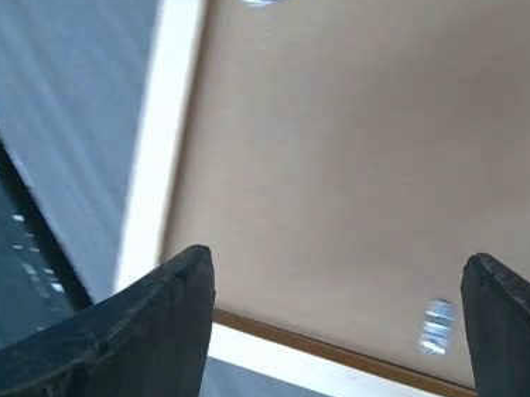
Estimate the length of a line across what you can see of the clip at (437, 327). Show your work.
Physical span: about 2.2 cm
Endpoints: (431, 353), (444, 299)
Span in the image = sqrt((444 - 431)^2 + (353 - 299)^2) = 56 px
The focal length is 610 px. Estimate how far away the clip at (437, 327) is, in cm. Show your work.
Distance = focal length * physical span / span in the image = 610 * 2.2 / 56 = 24.0 cm
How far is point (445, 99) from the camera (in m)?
0.21
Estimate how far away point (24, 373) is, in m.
0.07
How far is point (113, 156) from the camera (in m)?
0.24
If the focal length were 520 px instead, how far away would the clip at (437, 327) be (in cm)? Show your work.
Distance = focal length * physical span / span in the image = 520 * 2.2 / 56 = 20.4 cm
